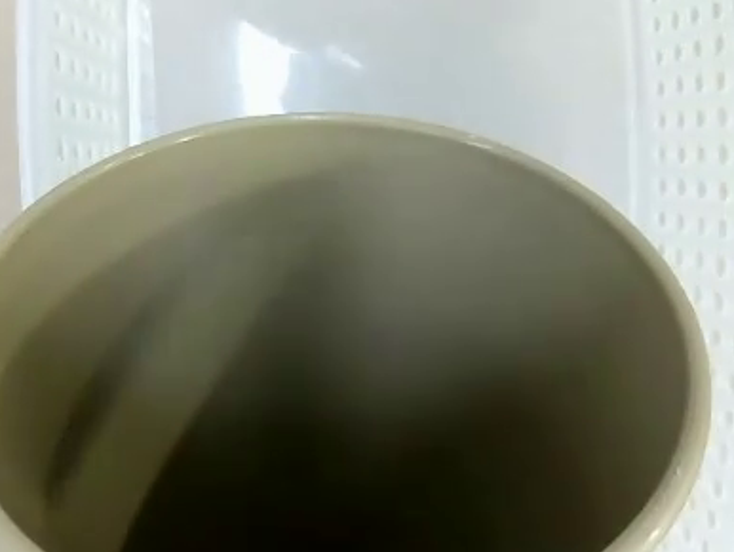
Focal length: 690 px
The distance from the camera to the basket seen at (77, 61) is 18 centimetres.
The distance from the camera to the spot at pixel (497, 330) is 12 centimetres.
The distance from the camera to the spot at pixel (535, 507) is 12 centimetres.
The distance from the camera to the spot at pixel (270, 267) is 13 centimetres.
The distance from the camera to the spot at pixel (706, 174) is 22 centimetres.
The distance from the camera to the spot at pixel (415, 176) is 12 centimetres.
